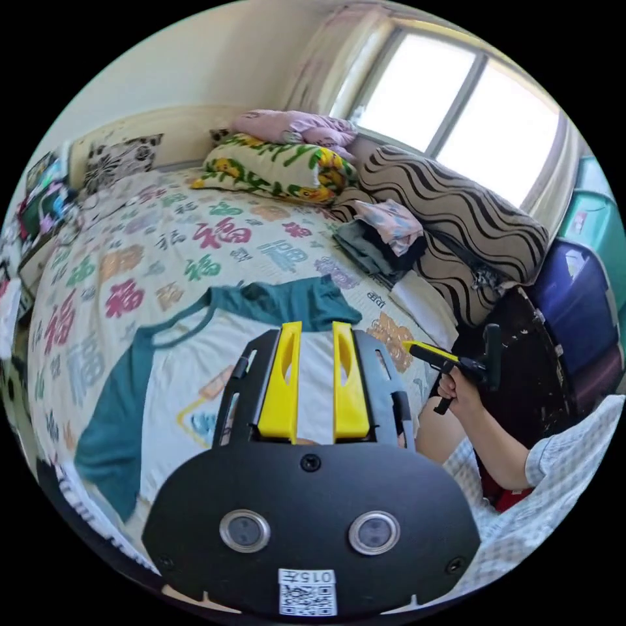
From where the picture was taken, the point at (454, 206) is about 64.2 centimeters away.
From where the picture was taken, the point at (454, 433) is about 33.1 centimeters away.
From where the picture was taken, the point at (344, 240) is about 78.2 centimeters away.
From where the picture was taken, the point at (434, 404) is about 43.3 centimeters away.
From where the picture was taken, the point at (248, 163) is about 82.8 centimeters away.
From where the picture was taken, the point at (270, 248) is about 63.6 centimeters away.
